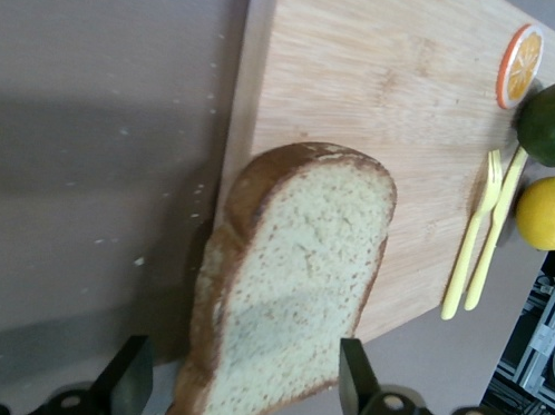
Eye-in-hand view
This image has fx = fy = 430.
z offset the spot at <460, 99> from the spot at <315, 228>	75 millimeters.
lens-to-spot at <495, 274> distance	505 millimeters.
the spot at <548, 322> distance to camera	1189 millimeters.
the spot at <454, 304> camera range	378 millimeters.
the spot at <206, 199> depth value	188 millimeters.
camera-to-spot at <93, 407> distance	110 millimeters.
the spot at <206, 199> to the spot at <454, 304> straight line	280 millimeters.
